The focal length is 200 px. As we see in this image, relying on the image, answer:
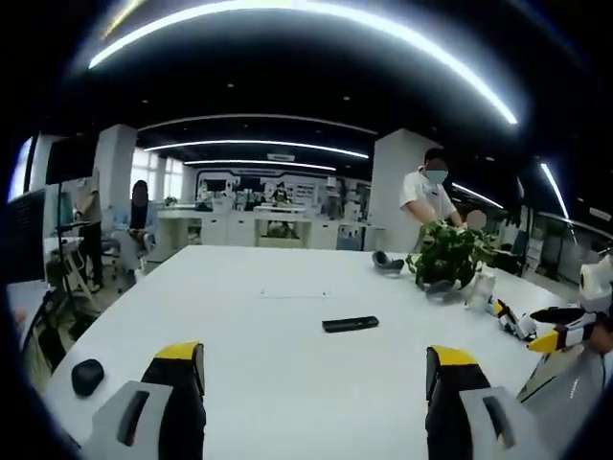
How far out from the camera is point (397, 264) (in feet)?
2.789

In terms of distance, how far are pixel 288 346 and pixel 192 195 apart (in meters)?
4.637

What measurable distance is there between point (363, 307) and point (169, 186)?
180.90 inches

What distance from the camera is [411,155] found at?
6.754ft

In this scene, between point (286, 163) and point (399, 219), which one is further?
point (286, 163)

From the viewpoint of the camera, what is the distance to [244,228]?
7.464ft

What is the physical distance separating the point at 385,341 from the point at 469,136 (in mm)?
2686

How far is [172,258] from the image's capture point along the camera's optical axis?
798 mm

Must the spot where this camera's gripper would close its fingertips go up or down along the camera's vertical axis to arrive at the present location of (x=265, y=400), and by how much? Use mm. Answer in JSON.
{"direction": "down", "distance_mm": 199}

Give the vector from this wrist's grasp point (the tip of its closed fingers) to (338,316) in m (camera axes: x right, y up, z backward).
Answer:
(0.064, -0.149, -0.393)

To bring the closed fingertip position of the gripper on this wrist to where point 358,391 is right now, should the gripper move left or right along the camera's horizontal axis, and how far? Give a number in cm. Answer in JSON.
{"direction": "right", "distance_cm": 7.6}

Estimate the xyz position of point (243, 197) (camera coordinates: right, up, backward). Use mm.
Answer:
(-1438, 892, -3796)

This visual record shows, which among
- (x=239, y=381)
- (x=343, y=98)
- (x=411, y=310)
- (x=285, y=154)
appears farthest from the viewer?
(x=285, y=154)

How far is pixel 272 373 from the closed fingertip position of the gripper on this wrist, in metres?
0.269

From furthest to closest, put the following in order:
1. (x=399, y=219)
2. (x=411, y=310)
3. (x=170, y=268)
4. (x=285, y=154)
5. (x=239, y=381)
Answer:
(x=285, y=154)
(x=399, y=219)
(x=170, y=268)
(x=411, y=310)
(x=239, y=381)

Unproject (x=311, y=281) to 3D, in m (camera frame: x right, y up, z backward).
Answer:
(-0.015, -0.143, -0.741)

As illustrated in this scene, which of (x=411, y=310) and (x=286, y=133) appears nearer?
(x=411, y=310)

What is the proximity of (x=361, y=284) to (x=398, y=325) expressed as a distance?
279 mm

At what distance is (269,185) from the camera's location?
4.054 m

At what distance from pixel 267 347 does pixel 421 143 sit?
263.0 cm

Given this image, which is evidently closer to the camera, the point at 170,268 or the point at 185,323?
the point at 185,323

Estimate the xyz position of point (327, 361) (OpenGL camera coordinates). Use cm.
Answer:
(2.2, -23.4, -34.9)

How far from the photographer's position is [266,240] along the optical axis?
3195 millimetres

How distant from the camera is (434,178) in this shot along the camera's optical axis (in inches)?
51.19

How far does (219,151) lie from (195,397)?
4590mm

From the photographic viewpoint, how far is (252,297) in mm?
577

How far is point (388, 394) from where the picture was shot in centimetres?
26.0
